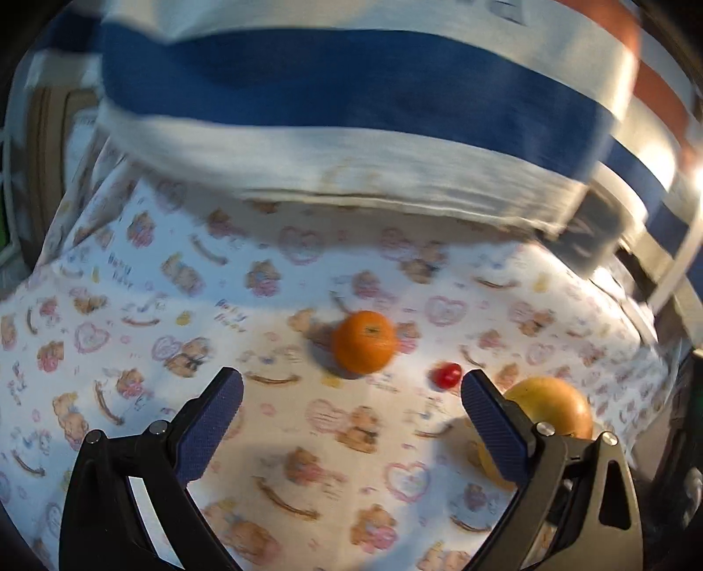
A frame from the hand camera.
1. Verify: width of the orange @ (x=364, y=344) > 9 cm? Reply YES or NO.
NO
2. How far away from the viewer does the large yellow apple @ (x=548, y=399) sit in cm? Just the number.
13.3
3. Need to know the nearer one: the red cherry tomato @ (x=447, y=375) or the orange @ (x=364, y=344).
orange
